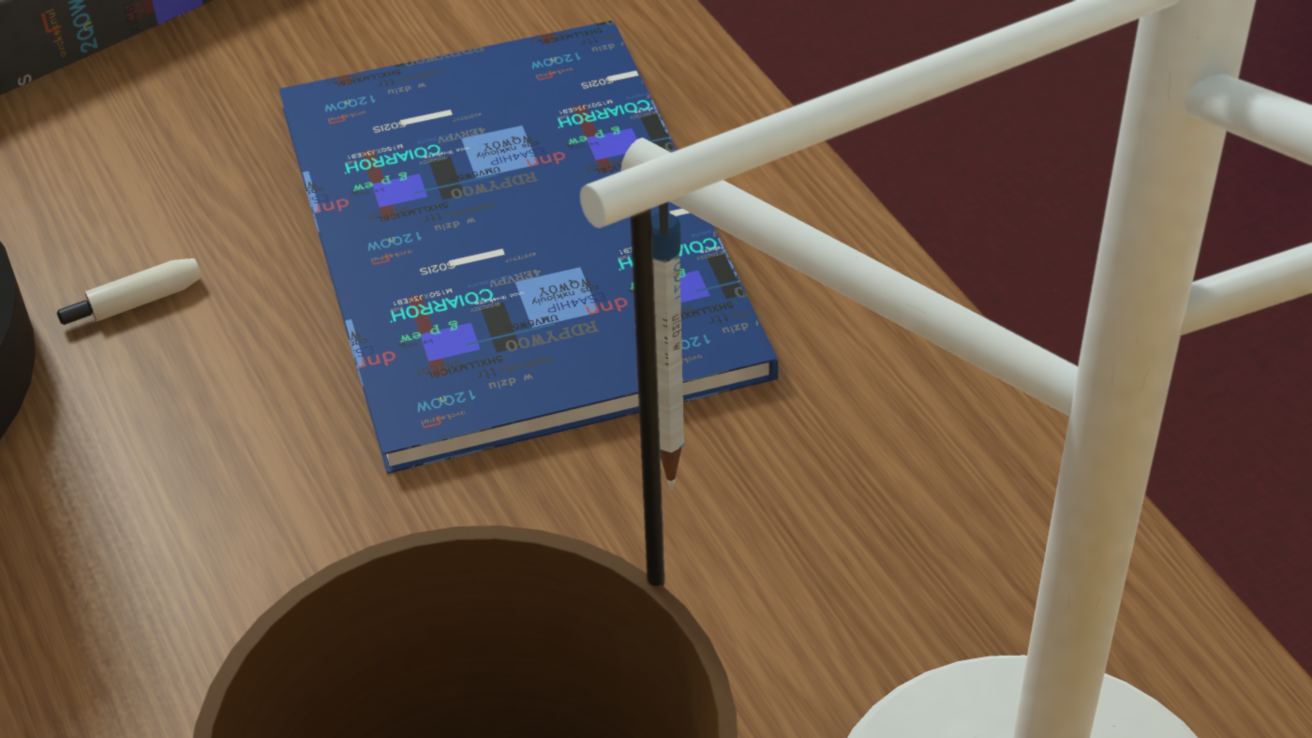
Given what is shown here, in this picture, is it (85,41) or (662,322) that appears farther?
(85,41)

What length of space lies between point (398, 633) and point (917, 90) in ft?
0.46

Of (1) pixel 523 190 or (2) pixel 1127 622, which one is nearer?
(2) pixel 1127 622

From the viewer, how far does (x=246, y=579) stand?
618mm

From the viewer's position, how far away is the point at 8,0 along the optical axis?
0.76 metres

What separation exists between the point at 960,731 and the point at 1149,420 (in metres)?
0.17

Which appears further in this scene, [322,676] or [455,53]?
[455,53]

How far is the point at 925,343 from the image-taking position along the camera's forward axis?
2.226 feet

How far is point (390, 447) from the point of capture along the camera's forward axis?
0.64 metres

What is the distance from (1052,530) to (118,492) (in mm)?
318

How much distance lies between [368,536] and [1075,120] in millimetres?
1698

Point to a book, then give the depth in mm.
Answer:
(501,244), 702 mm

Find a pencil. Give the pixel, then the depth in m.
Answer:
(668, 343), 0.508 m

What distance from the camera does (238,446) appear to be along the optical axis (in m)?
0.66

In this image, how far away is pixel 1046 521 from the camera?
62.6 cm

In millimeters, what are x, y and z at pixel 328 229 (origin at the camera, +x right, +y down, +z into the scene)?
(-112, -48, 709)

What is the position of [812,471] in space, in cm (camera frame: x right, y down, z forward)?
(4.9, 3.2, 64.2)

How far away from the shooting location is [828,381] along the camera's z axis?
2.191 feet

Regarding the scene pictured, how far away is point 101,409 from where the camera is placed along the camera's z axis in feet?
2.19
